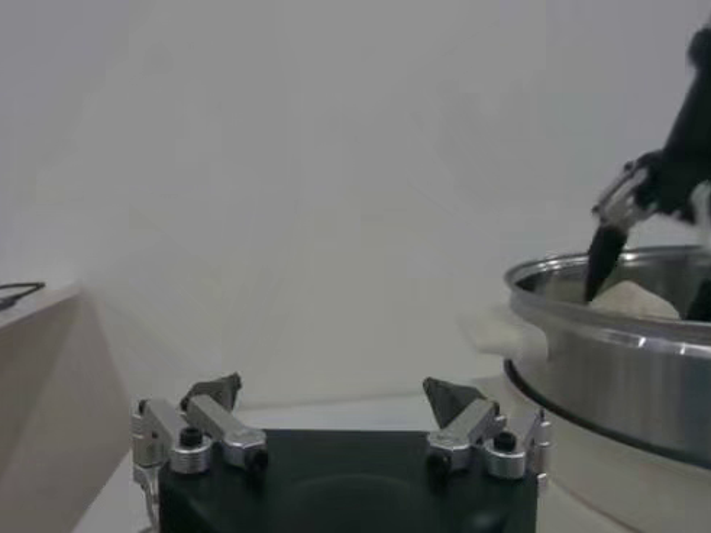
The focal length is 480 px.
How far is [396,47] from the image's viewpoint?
2.050ft

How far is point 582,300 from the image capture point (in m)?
0.445

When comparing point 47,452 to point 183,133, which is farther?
point 47,452

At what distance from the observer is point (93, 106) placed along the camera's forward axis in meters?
0.605

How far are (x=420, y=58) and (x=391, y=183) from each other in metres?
0.164

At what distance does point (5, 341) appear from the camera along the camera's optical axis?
2.112 feet

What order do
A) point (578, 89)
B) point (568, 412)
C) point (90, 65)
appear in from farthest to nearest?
point (578, 89) > point (90, 65) > point (568, 412)

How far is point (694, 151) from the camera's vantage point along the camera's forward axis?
1.048 feet

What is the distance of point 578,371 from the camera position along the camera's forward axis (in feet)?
0.913

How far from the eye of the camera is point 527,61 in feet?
2.105

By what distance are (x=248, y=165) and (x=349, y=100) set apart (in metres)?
0.160

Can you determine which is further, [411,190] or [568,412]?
[411,190]

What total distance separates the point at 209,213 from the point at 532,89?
462 millimetres

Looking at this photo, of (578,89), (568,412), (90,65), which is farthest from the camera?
(578,89)

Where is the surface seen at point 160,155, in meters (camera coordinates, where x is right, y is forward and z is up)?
(-0.264, 0.622, 0.149)

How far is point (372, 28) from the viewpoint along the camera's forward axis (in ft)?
2.030

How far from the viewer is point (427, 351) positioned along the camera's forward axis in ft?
2.290

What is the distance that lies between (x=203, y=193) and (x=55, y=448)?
45.0 centimetres

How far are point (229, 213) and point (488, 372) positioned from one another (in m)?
0.437

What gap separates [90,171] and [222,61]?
0.232 m

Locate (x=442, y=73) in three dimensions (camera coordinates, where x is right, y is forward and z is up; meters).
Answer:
(0.112, 0.635, 0.253)

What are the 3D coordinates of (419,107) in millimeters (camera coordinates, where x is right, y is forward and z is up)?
(83, 641, 210)
